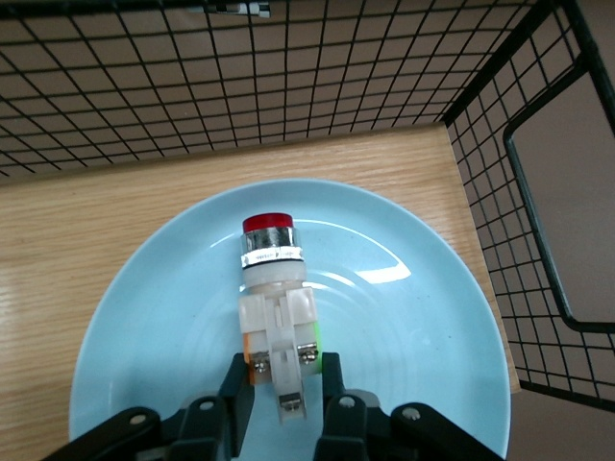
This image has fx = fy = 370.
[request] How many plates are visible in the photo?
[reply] One plate
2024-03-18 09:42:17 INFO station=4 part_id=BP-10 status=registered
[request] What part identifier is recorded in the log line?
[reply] BP-10
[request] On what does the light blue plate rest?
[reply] On a wooden surface
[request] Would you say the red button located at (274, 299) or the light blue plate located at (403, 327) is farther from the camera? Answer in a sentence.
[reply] Of the two, the red button located at (274, 299) and the light blue plate located at (403, 327), the farther is the light blue plate.
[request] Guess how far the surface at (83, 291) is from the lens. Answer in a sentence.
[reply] The range from the camera to the surface at (83, 291) is 17.6 centimetres.
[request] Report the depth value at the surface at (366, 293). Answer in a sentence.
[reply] From the lens, the surface at (366, 293) is about 17.9 centimetres away.
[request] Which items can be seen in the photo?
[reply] The photo shows a red-capped push-button switch, a light blue plate, a wooden surface, a black wire mesh basket and black gripper fingers.
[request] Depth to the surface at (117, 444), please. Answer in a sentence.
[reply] The camera sees the surface at (117, 444) at a depth of 9.8 centimetres.
